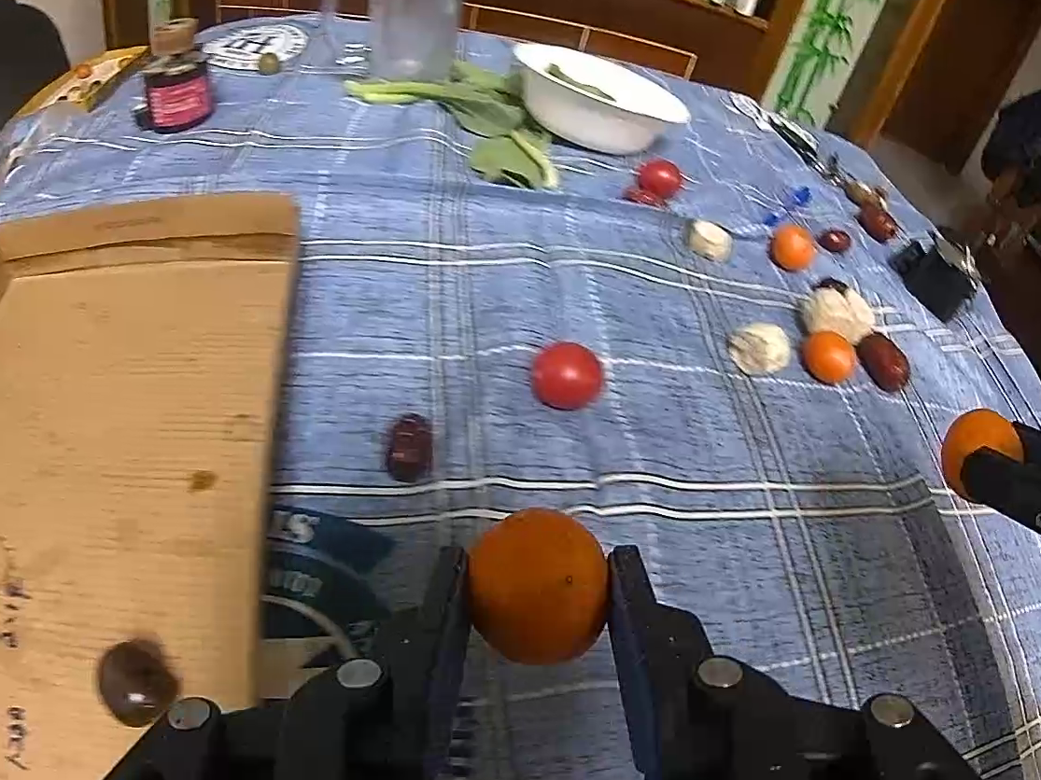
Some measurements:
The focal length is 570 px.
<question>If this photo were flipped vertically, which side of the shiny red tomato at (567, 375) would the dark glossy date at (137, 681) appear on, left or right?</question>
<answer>left</answer>
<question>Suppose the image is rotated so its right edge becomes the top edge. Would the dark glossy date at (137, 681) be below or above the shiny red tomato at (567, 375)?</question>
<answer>below</answer>
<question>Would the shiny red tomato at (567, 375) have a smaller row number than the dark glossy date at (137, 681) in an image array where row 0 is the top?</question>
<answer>yes</answer>
